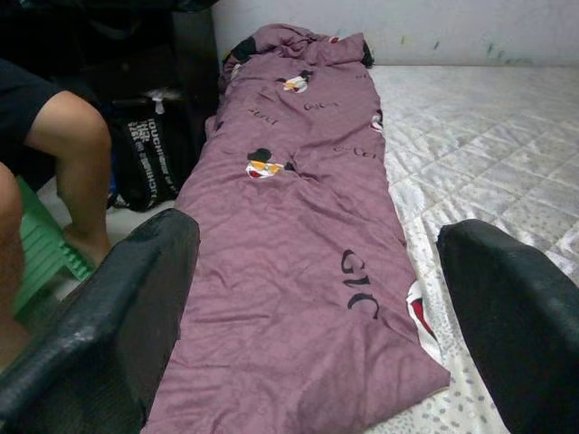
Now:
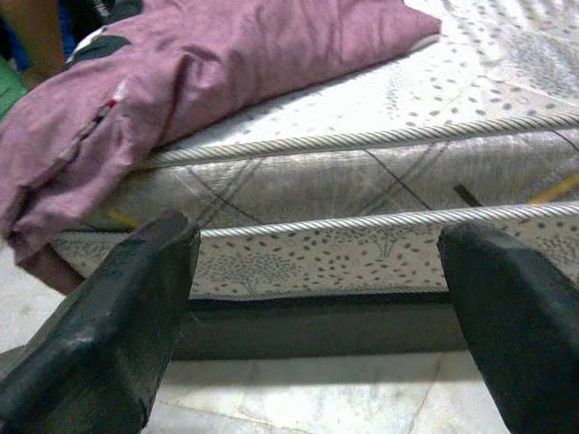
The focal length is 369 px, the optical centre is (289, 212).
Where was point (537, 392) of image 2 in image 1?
on the gripper
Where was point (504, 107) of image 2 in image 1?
out of view
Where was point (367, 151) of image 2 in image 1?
out of view
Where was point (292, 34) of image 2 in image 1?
[325, 414]
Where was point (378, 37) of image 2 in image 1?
[397, 395]
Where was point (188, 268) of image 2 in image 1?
on the gripper
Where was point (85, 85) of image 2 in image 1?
hidden
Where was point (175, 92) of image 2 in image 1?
out of view
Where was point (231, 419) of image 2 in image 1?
out of view
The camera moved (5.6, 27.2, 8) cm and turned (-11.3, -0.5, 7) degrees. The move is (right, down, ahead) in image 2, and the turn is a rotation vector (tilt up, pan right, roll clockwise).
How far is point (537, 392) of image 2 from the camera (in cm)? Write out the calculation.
Same point in image 1: it moves with the camera, so can't triangulate
Depth ≈ 6.3 cm
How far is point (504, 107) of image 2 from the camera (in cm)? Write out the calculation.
Same point in image 1: out of view, so can't triangulate
Depth ≈ 30.1 cm
